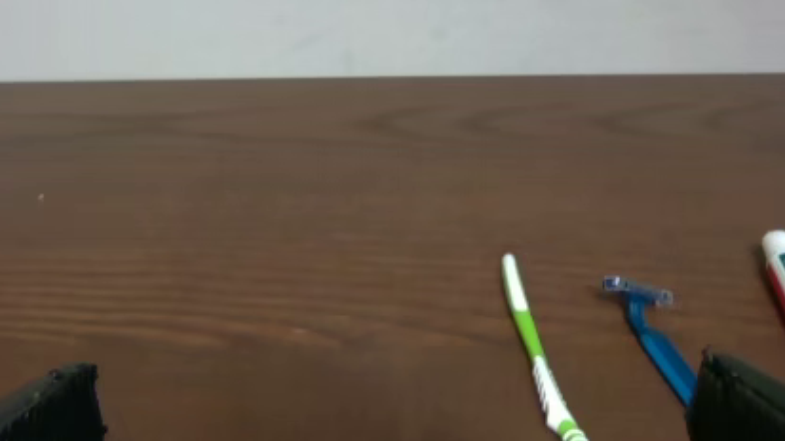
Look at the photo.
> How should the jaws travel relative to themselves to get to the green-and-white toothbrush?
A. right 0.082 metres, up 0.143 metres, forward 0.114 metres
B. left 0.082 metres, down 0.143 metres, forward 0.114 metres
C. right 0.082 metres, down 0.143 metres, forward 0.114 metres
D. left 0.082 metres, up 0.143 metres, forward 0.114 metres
C. right 0.082 metres, down 0.143 metres, forward 0.114 metres
